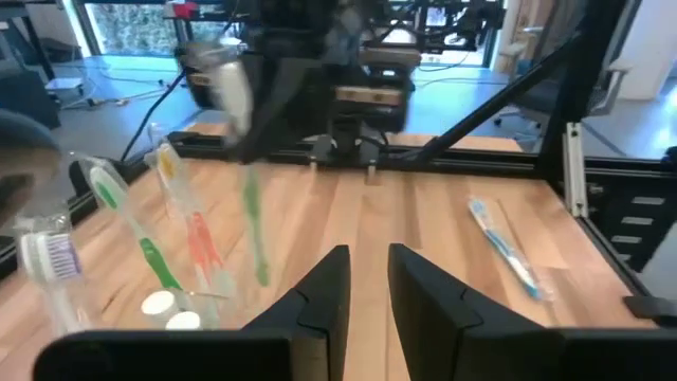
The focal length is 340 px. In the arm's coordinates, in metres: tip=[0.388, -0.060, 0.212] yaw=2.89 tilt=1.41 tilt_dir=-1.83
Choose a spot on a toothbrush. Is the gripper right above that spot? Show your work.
Toothbrush: at (478, 210)
Going straight down, the gripper lands: below the picture
Gap right in the picture ≈ 0.199 m
Gap up in the picture ≈ 0.348 m
Picture right, in the arm's axes = (cos(yaw), sin(yaw)) = (cos(2.89), sin(2.89)) = (-0.969, 0.249)
Picture up, in the arm's axes = (-sin(yaw), cos(yaw)) = (-0.249, -0.969)
Move = gap right · picture right + gap up · picture up = 0.199 · (-0.969, 0.249) + 0.348 · (-0.249, -0.969) = (-0.279, -0.288) m
New position = tip + move = (0.388, -0.060) + (-0.279, -0.288) = (0.109, -0.348) m
Length of the move = √((-0.279)² + (-0.288)²) = 0.401 m
Lined up (within 0.02 m)? 0.401 ≥ 0.02, so no
